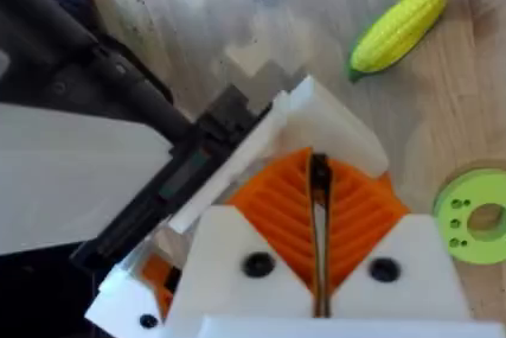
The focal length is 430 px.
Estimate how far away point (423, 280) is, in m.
0.135
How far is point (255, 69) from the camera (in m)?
0.363
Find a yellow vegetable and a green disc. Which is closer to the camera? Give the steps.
Yellow vegetable: pixel (394, 34), depth ≈ 31.9 cm
Green disc: pixel (484, 246), depth ≈ 38.9 cm
Depths: 31.9 < 38.9
Closer: yellow vegetable
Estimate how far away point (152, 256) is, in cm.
24.2
